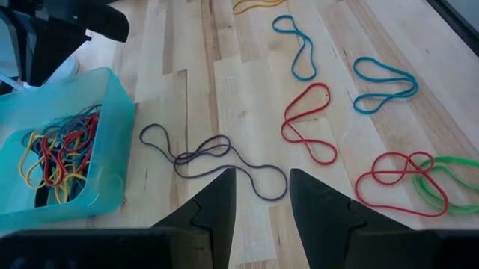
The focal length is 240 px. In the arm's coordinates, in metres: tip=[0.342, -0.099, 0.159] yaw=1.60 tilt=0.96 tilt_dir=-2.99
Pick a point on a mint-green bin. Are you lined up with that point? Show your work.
Mint-green bin: at (31, 107)
Where the gripper would land if lowered straight down: (280, 244)
Offset right in the image: about -0.354 m
Offset up in the image: about 0.197 m
Image right, in the arm's axes = (cos(yaw), sin(yaw)) = (cos(1.60), sin(1.60)) = (-0.029, 1.000)
Image up, in the arm's axes = (-sin(yaw), cos(yaw)) = (-1.000, -0.029)
Move = offset right * image right + offset up * image up = -0.354 * (-0.029, 1.000) + 0.197 * (-1.000, -0.029) = (-0.187, -0.360) m
New position = tip + move = (0.342, -0.099) + (-0.187, -0.360) = (0.155, -0.459) m
Distance to move = sqrt((-0.187)^2 + (-0.360)^2) = 0.406 m
Lined up (within 0.02 m)? 0.406 >= 0.02, so no
